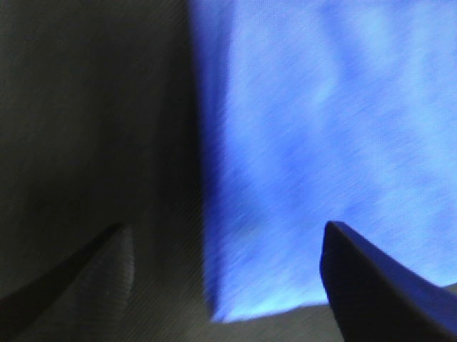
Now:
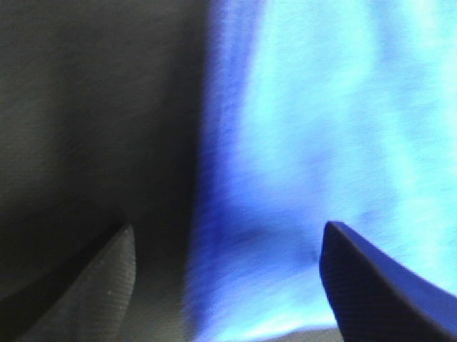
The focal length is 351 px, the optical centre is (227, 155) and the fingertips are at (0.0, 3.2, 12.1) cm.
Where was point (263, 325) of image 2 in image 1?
[270, 302]
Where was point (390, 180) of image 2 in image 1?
[370, 178]
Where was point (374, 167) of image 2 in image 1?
[354, 167]
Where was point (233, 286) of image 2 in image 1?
[241, 270]
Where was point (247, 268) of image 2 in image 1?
[251, 255]
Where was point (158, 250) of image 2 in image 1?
[177, 242]
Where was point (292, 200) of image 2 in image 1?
[284, 195]
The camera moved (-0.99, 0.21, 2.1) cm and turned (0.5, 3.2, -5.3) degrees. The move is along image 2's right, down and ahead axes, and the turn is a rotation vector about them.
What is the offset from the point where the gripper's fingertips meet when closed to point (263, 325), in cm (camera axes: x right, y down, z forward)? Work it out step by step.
In image 1: (270, 302)
Lens distortion: small
Without the rotation = (270, 302) rotated by (-0.5, -3.2, 5.3) degrees = (237, 307)
Parallax in x = 237 - 263 = -26 px
Pixels from centre = 237 - 227 = 10 px
Depth = (focal length · move right - pixels from centre · move ahead) / parallax = (351 · (-0.99) - 10 · 2.1) / (-26) = (-347.49 - 21) / (-26) = -368.49 / (-26) = 14.2 cm
Right of the camera = (x - centre x) · depth / focal length = (263 - 227) · 14.2 / 351 = 1.5 cm
Down from the camera = (y - centre y) · depth / focal length = (325 - 155) · 14.2 / 351 = 6.9 cm
Offset = (right, down, depth) - fingertips = (1.5, 6.9, 14.2) - (0.0, 3.2, 12.1) = (1.5, 3.7, 2.1) cm
Would closing now pinch that exact spot? no
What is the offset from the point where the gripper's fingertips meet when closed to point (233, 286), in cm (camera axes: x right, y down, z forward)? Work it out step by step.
In image 1: (241, 270)
Lens distortion: small
Without the rotation = (241, 270) rotated by (-0.5, -3.2, 5.3) degrees = (211, 273)
Parallax in x = 211 - 233 = -22 px
Pixels from centre = 211 - 227 = -16 px
Depth = (focal length · move right - pixels from centre · move ahead) / parallax = (351 · (-0.99) - (-16) · 2.1) / (-22) = (-347.49 - (-33.6)) / (-22) = -313.89 / (-22) = 14.3 cm
Right of the camera = (x - centre x) · depth / focal length = (233 - 227) · 14.3 / 351 = 0.2 cm
Down from the camera = (y - centre y) · depth / focal length = (286 - 155) · 14.3 / 351 = 5.3 cm
Offset = (right, down, depth) - fingertips = (0.2, 5.3, 14.3) - (0.0, 3.2, 12.1) = (0.2, 2.1, 2.2) cm
Would closing now pinch that exact spot? no
